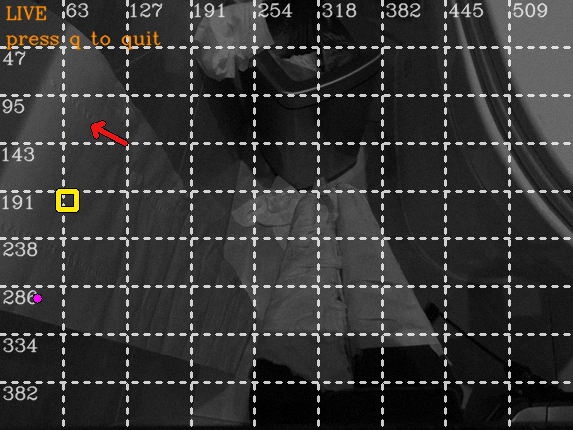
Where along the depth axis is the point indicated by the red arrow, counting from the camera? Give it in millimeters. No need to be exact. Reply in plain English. Somewhere near 159 mm.
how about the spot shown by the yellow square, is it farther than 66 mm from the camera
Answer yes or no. Yes.
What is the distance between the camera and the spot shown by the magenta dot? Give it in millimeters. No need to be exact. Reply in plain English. 138 mm, roughly.
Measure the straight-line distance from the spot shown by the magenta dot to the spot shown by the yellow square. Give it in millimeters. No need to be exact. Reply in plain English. Around 37 mm.
